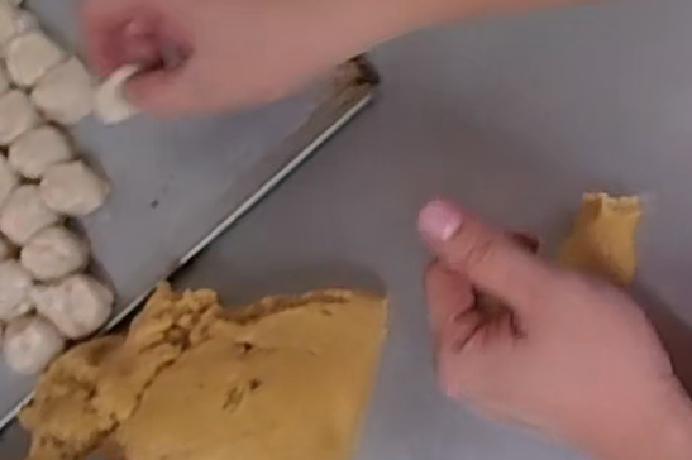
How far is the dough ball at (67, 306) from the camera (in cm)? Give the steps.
Edge pixels: (31, 298), (113, 298)
True size ≈ 4.4 cm
Apparent size = 113 - 31 = 82 px
Focal length ≈ 800 px
Depth = focal length * true size / apparent size = 800 * 4.4 / 82 = 42.9 cm
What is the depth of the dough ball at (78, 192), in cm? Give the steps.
Edge pixels: (39, 188), (108, 188)
True size ≈ 3.8 cm
Apparent size = 108 - 39 = 69 px
Depth = focal length * true size / apparent size = 800 * 3.8 / 69 = 44.1 cm
